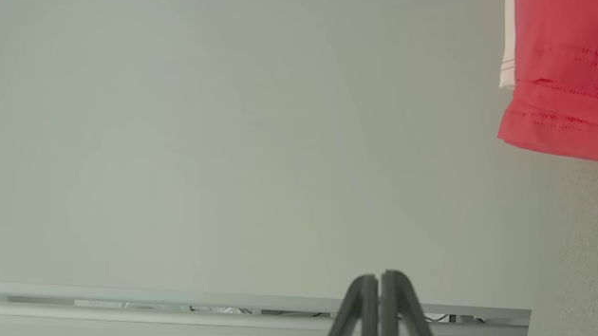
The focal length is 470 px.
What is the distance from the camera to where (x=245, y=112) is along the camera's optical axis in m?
0.76

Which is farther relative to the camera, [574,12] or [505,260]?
[505,260]

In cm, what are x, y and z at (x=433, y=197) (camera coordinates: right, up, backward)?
(20.9, -4.5, -71.7)

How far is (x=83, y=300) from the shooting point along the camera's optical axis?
2.802 ft

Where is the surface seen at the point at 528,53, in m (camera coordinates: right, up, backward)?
(0.125, 0.063, -0.253)

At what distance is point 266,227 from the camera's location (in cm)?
77.7

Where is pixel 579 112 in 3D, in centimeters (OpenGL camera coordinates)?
(13.5, 2.8, -21.6)

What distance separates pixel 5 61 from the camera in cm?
82.2

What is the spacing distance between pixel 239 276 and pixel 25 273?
37.6 cm

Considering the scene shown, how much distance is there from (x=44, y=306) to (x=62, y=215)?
171mm

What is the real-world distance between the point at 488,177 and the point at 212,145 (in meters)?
0.43

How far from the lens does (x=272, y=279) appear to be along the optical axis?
0.79m

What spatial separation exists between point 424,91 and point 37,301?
0.75 metres

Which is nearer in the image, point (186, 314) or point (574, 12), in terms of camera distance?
point (574, 12)

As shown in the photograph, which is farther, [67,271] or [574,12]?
[67,271]

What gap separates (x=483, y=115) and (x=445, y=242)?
205mm

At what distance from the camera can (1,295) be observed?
88.1 centimetres

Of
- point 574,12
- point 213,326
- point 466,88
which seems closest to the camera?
point 574,12

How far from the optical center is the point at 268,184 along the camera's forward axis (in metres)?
0.77

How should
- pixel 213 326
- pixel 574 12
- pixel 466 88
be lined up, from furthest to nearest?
pixel 213 326 → pixel 466 88 → pixel 574 12

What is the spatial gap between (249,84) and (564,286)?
555mm

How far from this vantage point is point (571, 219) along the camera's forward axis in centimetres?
31.9

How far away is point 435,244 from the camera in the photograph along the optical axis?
72.5 cm
